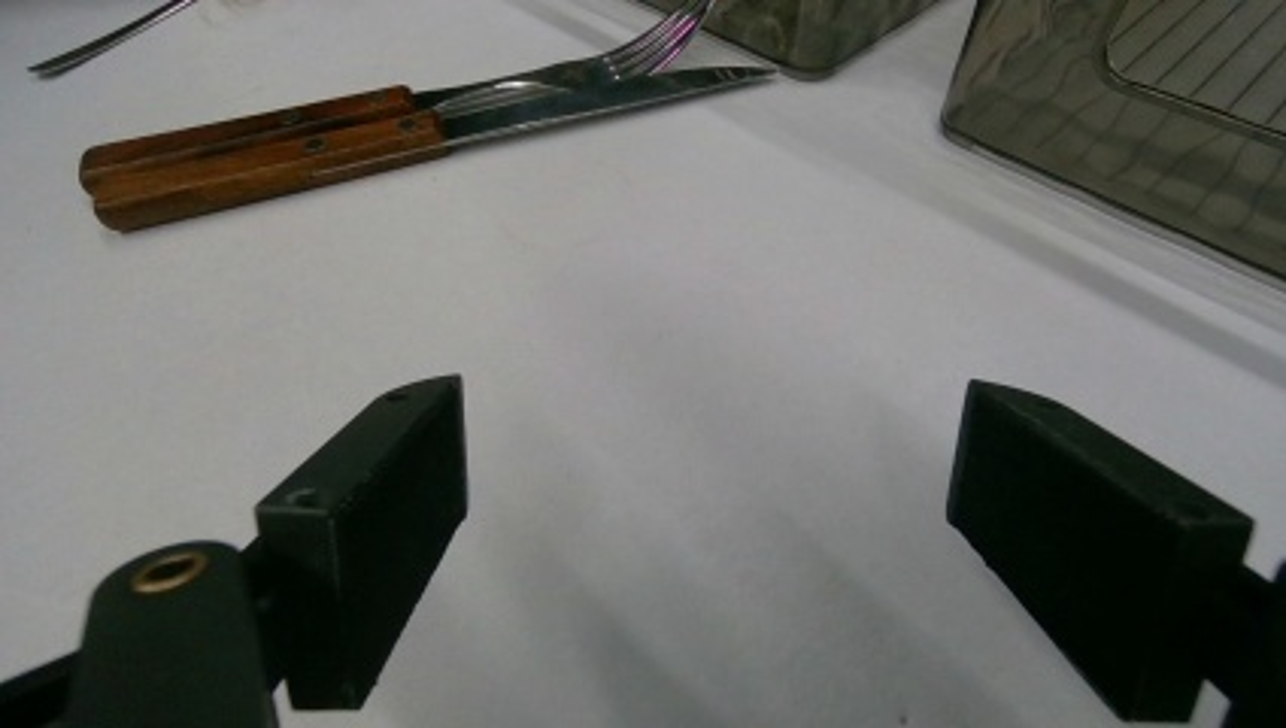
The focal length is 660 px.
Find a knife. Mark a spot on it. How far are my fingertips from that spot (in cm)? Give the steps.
Where the fingertips would meet: at (694, 402), depth ≈ 11.2 cm
Knife: at (198, 171), depth ≈ 18.8 cm
Forward = object depth - fingertip depth = 18.8 - 11.2 = 7.6 cm
Right of the fingertips ≈ -13.7 cm
Down from the fingertips ≈ -6.2 cm
Straight-line distance = √(forward² + right² + down²) = √(7.6² + (-13.7)² + (-6.2)²) = 16.8 cm
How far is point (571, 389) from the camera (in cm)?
14.6
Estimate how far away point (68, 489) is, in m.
0.138
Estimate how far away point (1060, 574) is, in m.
0.073
